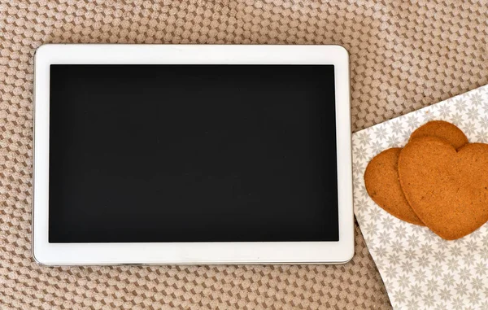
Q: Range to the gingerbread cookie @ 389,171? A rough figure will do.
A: 58cm
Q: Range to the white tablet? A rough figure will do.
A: 56cm
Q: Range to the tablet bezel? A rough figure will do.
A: 57cm
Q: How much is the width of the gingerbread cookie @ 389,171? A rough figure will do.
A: 8cm
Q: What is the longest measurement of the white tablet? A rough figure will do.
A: 24cm
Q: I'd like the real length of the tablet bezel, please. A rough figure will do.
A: 24cm
